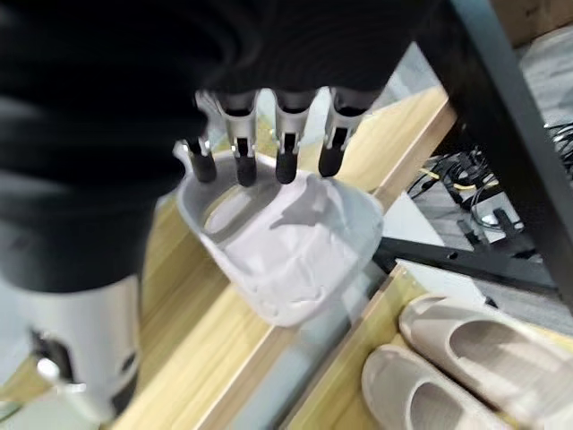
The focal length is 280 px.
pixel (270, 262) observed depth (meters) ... 0.139
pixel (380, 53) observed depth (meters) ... 0.070
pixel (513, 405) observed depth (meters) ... 0.321
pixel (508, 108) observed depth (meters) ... 0.148
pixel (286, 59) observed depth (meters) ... 0.066
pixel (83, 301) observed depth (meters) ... 0.061
